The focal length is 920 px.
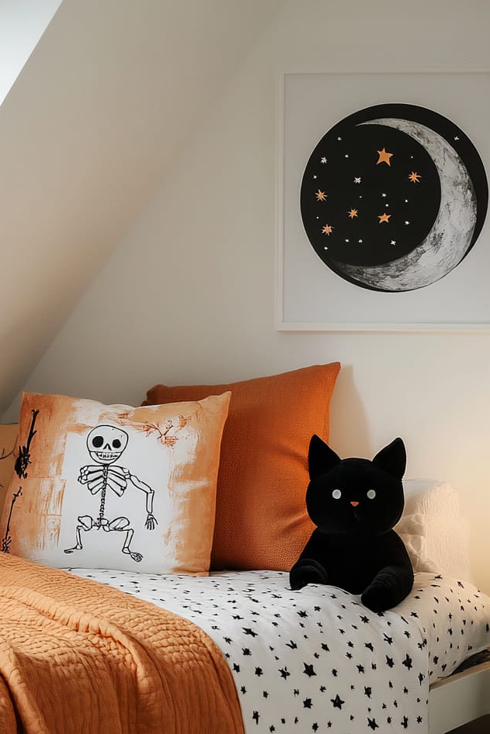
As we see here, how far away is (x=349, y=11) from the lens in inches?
103

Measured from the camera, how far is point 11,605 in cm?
157

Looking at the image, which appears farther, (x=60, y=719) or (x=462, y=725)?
(x=462, y=725)

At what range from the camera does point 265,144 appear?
2.66 m

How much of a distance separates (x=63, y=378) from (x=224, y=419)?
0.77 meters

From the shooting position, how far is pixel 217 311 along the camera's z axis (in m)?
2.66

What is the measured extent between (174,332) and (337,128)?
729 millimetres

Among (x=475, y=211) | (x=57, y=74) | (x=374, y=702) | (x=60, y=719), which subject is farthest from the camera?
(x=475, y=211)

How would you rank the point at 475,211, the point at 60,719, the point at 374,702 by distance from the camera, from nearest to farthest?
1. the point at 60,719
2. the point at 374,702
3. the point at 475,211

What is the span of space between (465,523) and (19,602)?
4.13 feet

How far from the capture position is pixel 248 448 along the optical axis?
2279mm

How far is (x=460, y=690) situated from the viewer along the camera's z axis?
1.93m

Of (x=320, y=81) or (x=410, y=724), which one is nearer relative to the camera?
(x=410, y=724)

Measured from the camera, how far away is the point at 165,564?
2.03 metres

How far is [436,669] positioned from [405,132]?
1.47 meters

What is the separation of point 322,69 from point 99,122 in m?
0.70

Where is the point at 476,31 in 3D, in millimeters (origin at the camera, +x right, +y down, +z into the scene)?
(631, -908, 2566)

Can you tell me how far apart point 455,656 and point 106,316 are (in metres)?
1.43

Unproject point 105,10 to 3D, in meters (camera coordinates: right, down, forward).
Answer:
(-0.29, -0.74, 2.00)

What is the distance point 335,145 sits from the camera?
102 inches

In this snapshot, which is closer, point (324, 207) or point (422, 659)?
point (422, 659)

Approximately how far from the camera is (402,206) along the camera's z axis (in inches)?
100

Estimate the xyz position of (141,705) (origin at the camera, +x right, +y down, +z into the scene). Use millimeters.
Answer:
(-158, 515, 1361)
